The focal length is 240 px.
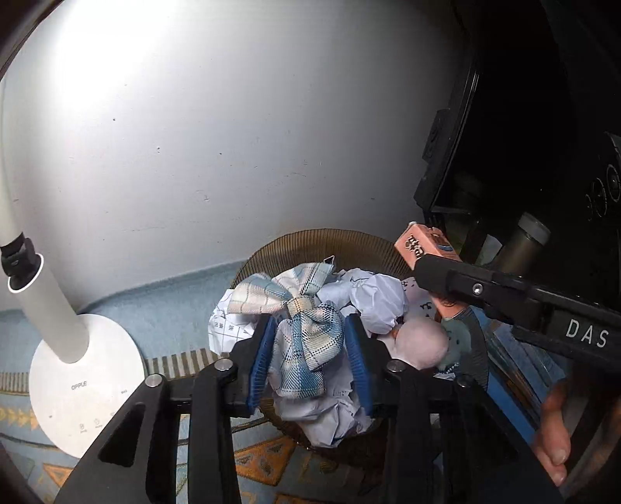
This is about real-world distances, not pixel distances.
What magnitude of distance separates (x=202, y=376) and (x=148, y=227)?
0.181 metres

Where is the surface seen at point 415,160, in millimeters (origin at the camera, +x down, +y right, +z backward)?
(-144, 159, -305)

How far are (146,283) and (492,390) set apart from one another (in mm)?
467

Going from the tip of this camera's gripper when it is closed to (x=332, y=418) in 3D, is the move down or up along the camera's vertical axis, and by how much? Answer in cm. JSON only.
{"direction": "down", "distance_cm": 5.9}

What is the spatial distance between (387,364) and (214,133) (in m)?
0.204

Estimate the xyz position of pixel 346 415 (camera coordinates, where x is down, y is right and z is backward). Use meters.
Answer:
(0.094, 0.023, -0.120)

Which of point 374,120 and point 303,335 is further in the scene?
point 374,120

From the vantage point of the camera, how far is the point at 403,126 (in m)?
0.256

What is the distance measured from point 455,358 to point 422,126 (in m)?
0.292

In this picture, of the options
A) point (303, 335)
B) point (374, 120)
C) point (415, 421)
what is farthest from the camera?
point (374, 120)

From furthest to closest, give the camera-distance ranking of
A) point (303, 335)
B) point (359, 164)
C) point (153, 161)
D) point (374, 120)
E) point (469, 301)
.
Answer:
point (359, 164) → point (374, 120) → point (153, 161) → point (303, 335) → point (469, 301)

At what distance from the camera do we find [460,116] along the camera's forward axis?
5.83 inches

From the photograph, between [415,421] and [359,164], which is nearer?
[415,421]

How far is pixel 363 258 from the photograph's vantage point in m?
0.309

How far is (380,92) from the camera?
211 mm

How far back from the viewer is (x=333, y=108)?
0.672 ft

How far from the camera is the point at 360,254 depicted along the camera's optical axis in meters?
0.309

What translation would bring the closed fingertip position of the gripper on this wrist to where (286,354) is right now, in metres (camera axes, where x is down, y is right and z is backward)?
(0.019, -0.012, 0.005)

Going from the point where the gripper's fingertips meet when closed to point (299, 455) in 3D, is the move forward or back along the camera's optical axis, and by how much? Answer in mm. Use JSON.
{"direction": "forward", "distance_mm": 20}

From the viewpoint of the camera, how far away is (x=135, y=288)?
8.52 inches

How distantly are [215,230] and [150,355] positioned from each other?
0.147 metres

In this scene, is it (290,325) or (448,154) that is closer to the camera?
(290,325)

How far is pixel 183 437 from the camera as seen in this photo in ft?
0.446

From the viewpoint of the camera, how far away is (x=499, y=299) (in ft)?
0.258

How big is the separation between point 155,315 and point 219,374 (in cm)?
20.3

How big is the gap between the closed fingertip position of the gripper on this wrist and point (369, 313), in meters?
0.089

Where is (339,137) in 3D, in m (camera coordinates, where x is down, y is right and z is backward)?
(-0.130, 0.033, -0.230)
